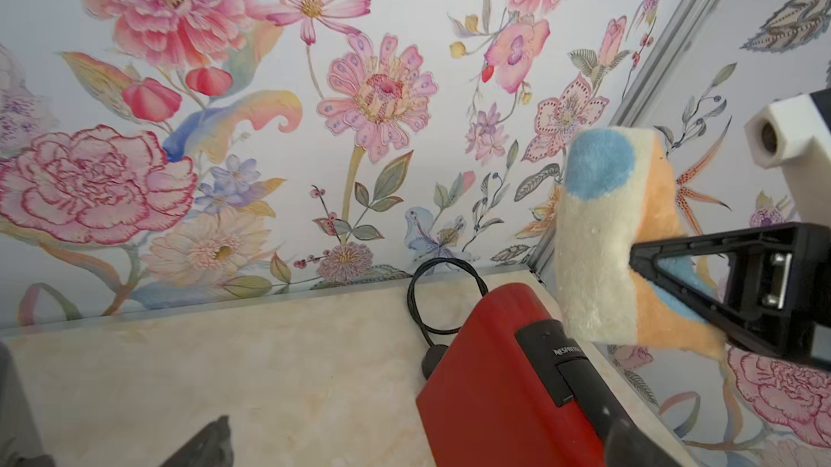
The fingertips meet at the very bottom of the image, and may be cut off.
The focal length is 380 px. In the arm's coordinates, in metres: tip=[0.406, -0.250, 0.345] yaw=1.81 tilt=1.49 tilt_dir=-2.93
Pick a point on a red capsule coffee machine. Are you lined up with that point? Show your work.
Red capsule coffee machine: at (501, 427)
Spot straight below the gripper: below the picture
Gap right in the picture ≈ 0.149 m
Gap up in the picture ≈ 0.154 m
Picture right, in the arm's axes = (cos(yaw), sin(yaw)) = (cos(1.81), sin(1.81)) = (-0.237, 0.972)
Picture up, in the arm's axes = (-sin(yaw), cos(yaw)) = (-0.972, -0.237)
Move = gap right × picture right + gap up × picture up = 0.149 × (-0.237, 0.972) + 0.154 × (-0.972, -0.237) = (-0.185, 0.108) m
New position = tip + move = (0.406, -0.250) + (-0.185, 0.108) = (0.221, -0.142) m
Distance to move = √((-0.185)² + 0.108²) = 0.214 m
Lined up (within 0.02 m)? 0.214 ≥ 0.02, so no
